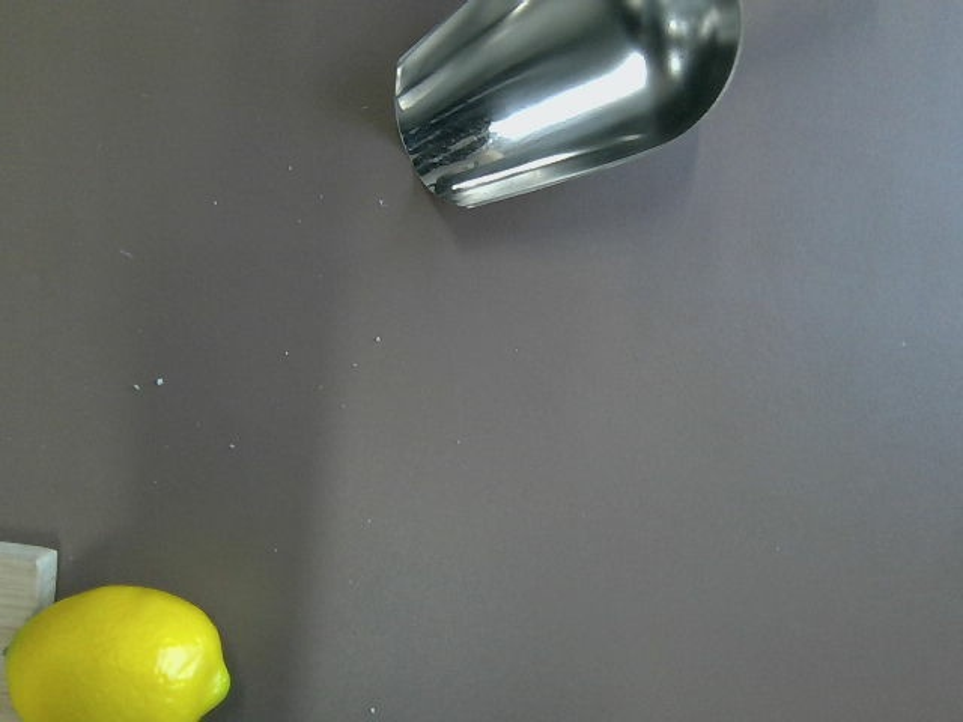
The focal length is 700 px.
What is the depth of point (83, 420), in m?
0.32
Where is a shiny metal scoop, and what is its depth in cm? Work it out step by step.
Location: (557, 91)
Edge pixels: (394, 104), (713, 104)
Apparent size = 713 - 394 = 319 px
True size ≈ 13.5 cm
Depth = focal length × true size / apparent size = 700 × 13.5 / 319 = 29.6 cm
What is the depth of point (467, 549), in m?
0.34
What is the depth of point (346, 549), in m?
0.33
